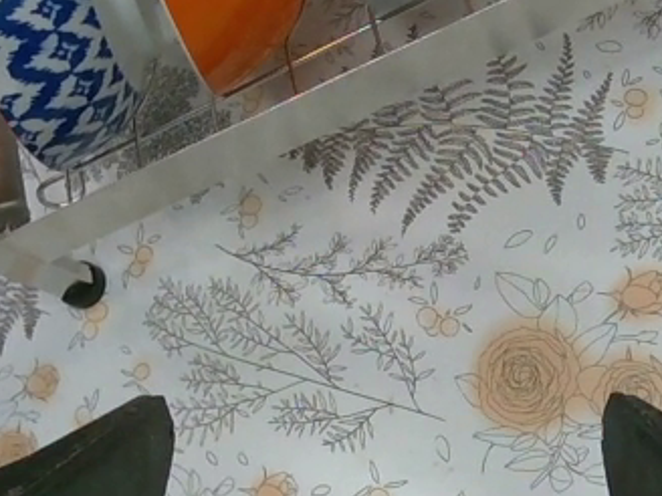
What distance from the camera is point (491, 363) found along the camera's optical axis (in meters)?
0.31

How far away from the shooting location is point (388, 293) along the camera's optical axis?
1.115 ft

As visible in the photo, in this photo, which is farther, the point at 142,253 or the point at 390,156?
the point at 142,253

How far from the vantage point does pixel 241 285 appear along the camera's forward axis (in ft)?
1.22

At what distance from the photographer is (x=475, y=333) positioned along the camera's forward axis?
319mm

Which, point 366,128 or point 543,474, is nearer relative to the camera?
point 543,474

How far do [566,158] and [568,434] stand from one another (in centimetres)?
11.4

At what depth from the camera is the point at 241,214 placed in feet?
1.25

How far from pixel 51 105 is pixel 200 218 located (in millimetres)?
100

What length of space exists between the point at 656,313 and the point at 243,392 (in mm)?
178

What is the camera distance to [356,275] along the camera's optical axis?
0.35 m

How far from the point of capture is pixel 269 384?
1.144 feet

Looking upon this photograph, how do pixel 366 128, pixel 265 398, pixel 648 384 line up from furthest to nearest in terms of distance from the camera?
pixel 366 128 → pixel 265 398 → pixel 648 384

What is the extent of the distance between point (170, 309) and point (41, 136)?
10.3 cm

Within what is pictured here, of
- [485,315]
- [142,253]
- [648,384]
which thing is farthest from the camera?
[142,253]

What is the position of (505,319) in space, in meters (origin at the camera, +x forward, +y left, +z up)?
(0.316, -0.071, -0.029)

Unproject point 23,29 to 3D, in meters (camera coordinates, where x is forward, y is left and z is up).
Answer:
(0.293, 0.107, 0.076)

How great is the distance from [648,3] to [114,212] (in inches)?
9.50

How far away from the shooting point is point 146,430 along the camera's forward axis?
133 mm

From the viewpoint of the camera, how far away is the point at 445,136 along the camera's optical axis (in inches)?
13.90

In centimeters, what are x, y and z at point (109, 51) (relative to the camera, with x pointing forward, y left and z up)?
(31.7, 8.4, 7.5)

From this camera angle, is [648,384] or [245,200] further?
[245,200]

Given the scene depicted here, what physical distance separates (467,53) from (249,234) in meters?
0.14
